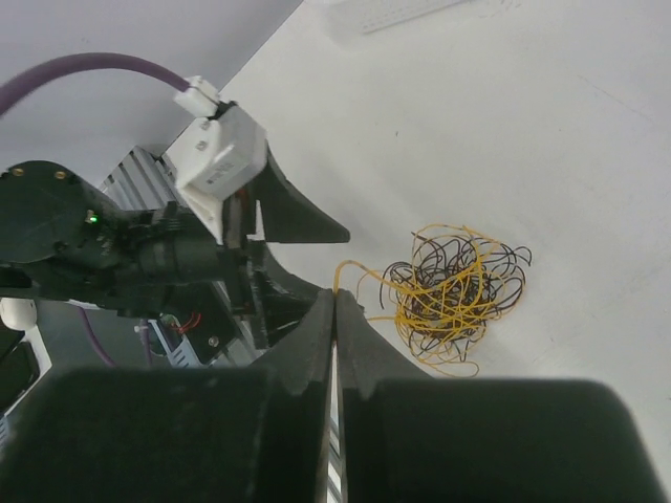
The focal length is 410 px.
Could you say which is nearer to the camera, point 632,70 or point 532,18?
point 632,70

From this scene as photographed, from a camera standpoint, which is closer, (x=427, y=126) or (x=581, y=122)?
(x=581, y=122)

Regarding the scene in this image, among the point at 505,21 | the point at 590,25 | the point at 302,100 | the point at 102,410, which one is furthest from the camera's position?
the point at 302,100

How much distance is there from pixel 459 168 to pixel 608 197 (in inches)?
6.13

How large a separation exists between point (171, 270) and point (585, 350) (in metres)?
0.38

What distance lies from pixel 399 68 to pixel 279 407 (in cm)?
57.0

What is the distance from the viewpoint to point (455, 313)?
0.44 meters

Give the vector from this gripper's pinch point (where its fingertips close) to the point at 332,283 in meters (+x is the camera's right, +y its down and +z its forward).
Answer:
(-0.006, 0.024, 0.359)

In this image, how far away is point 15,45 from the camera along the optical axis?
515mm

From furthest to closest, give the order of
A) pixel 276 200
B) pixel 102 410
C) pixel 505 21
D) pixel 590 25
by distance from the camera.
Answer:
1. pixel 505 21
2. pixel 590 25
3. pixel 276 200
4. pixel 102 410

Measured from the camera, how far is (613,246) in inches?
15.93

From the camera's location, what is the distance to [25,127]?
1.929ft

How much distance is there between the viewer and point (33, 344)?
0.69 metres

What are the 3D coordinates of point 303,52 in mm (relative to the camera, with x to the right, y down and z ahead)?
(-53, -296, 614)

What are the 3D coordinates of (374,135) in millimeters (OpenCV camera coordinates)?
(47, -148, 534)

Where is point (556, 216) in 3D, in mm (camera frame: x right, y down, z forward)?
(230, -35, 431)

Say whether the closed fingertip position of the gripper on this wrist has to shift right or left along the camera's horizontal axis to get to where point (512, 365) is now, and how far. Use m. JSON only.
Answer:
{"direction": "right", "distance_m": 0.178}

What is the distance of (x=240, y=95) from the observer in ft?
2.11

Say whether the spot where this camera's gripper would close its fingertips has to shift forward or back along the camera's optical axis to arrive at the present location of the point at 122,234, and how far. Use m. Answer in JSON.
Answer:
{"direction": "forward", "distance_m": 0.125}

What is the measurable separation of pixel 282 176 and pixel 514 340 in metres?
0.29

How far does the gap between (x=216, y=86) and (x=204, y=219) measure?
1.796 feet

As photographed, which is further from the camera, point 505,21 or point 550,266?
point 505,21

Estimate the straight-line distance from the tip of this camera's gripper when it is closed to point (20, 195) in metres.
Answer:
0.21

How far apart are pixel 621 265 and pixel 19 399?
35.03 inches

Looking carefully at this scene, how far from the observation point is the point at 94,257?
0.27 m

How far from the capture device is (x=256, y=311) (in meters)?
0.28

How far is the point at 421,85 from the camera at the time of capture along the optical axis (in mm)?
525
